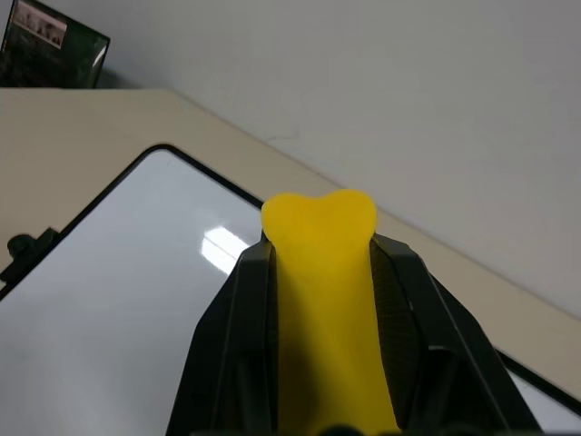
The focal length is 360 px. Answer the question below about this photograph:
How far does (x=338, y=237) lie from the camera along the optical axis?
9.9cm

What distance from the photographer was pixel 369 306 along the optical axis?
0.300 feet

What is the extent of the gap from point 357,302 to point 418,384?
0.029m

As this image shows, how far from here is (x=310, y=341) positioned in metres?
0.089

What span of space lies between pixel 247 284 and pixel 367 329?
0.035 metres

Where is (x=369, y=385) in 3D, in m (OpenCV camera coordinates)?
(0.020, 0.040, 0.085)

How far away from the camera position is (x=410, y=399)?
0.067 metres

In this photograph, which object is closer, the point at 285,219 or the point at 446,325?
the point at 446,325

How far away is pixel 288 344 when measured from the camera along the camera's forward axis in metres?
0.089

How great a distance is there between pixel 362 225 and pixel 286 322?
0.034 metres

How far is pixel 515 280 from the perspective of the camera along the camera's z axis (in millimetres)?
487

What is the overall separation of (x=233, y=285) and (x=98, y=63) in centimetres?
76.9

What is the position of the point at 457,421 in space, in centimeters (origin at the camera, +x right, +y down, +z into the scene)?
(3.0, 3.6, 6.3)

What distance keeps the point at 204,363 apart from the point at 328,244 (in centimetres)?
4.8

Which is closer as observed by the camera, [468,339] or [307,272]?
[468,339]

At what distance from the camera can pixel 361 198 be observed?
107 mm

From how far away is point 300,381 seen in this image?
86 mm

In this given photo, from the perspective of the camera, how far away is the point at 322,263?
0.095m

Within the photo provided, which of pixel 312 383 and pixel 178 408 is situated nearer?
pixel 178 408

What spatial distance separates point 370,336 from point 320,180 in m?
0.450

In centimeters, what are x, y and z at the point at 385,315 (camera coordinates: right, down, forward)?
(2.3, 2.2, 8.2)
